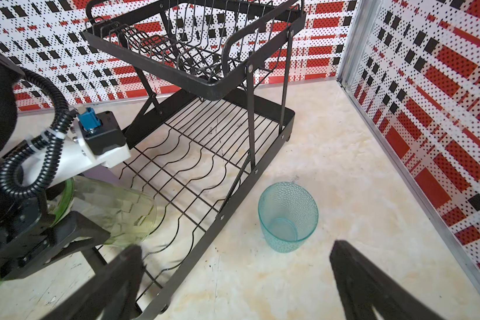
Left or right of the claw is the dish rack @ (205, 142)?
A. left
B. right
A
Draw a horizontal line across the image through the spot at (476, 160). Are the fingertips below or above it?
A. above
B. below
B
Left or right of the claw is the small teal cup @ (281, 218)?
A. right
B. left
A
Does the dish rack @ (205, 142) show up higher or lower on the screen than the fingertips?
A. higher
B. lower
A
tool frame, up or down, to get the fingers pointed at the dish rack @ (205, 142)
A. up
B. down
B
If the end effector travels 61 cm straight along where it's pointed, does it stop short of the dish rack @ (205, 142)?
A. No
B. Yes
A
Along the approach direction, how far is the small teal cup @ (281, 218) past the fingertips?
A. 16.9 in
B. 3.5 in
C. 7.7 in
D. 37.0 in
C
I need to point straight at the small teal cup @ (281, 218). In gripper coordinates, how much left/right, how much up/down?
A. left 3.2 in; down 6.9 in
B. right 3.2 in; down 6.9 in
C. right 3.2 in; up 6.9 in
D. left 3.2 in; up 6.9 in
B
